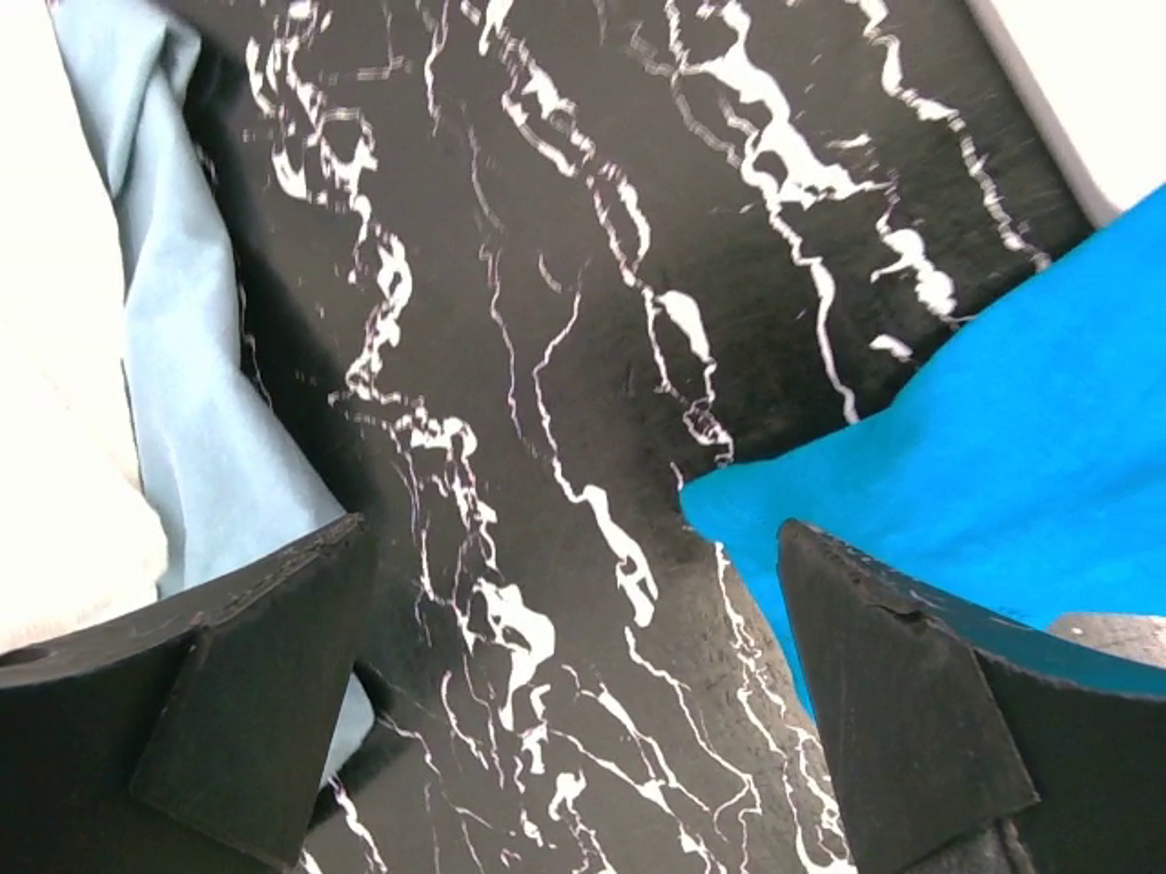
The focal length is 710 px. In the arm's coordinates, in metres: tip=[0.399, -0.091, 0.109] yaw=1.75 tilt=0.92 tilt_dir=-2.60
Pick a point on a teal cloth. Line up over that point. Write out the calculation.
Teal cloth: at (1006, 483)
Spot straight below the gripper: (691, 500)
Gap right in the picture ≈ 0.085 m
Gap up in the picture ≈ 0.010 m
Picture right, in the arm's axes = (cos(yaw), sin(yaw)) = (cos(1.75), sin(1.75)) = (-0.178, 0.984)
Picture up, in the arm's axes = (-sin(yaw), cos(yaw)) = (-0.984, -0.178)
Move = gap right × picture right + gap up × picture up = 0.085 × (-0.178, 0.984) + 0.010 × (-0.984, -0.178) = (-0.025, 0.082) m
Target = tip + move = (0.399, -0.091) + (-0.025, 0.082) = (0.374, -0.009) m
Distance to move = √((-0.025)² + 0.082²) = 0.086 m
Lined up before moving (within 0.02 m)? 0.086 ≥ 0.02, so no
